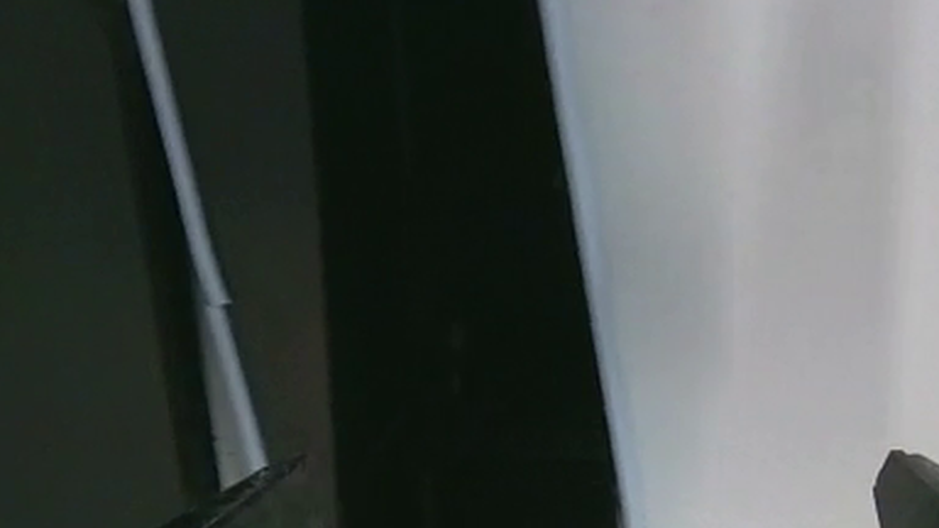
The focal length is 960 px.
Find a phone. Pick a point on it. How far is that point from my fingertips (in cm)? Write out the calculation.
Where the fingertips would meet: pixel (597, 483), depth ≈ 14.9 cm
Phone: pixel (348, 37), depth ≈ 17.3 cm
Forward = object depth - fingertip depth = 17.3 - 14.9 = 2.4 cm
Right of the fingertips ≈ -4.6 cm
Down from the fingertips ≈ -7.8 cm
Total distance = √(forward² + right² + down²) = √(2.4² + (-4.6)² + (-7.8)²) = 9.4 cm
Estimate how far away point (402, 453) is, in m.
0.19
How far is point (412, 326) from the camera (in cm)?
18.7
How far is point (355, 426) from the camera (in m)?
0.19
